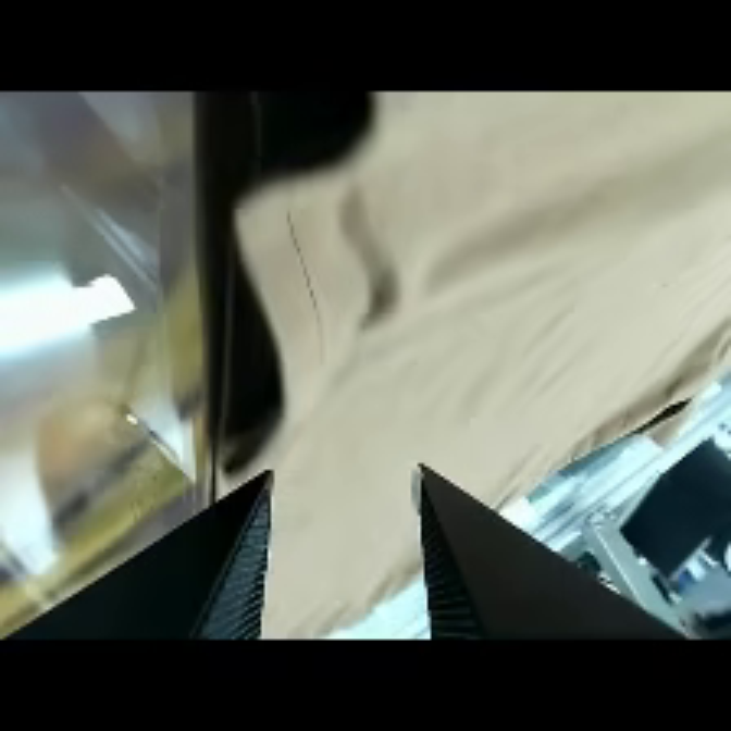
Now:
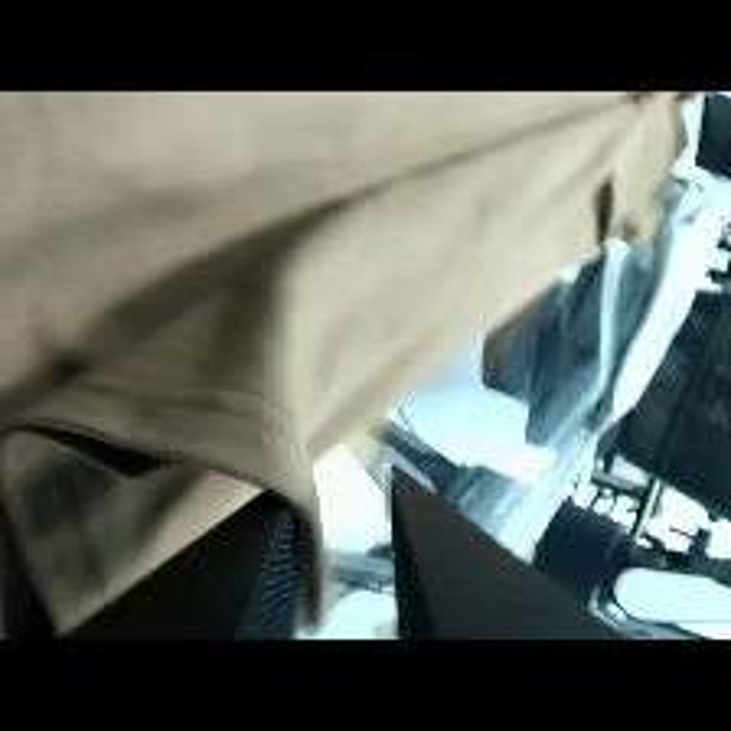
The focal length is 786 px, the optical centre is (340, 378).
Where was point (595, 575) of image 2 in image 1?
[712, 522]
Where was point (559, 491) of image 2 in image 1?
[706, 425]
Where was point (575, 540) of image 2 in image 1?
[705, 480]
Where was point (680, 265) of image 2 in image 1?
out of view
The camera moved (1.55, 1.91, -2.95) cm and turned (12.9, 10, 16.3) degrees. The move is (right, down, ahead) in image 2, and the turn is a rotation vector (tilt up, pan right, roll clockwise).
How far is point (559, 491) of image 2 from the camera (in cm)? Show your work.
In image 1: (706, 425)
Lens distortion: small
Without the rotation = (706, 425) rotated by (-12.9, -10, -16.3) degrees = (581, 513)
Disparity in x = 581 - 559 = 22 px
Pixels from centre = 581 - 340 = 241 px
Depth = (focal length · move right - pixels from centre · move ahead) / disparity = (786 · 1.55 - 241 · (-2.95)) / 22 = (1218.3 - (-710.95)) / 22 = 1929.25 / 22 = 87.7 cm
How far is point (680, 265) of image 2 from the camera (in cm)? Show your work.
In image 1: out of view, so can't triangulate
Estimated depth ≈ 94.3 cm
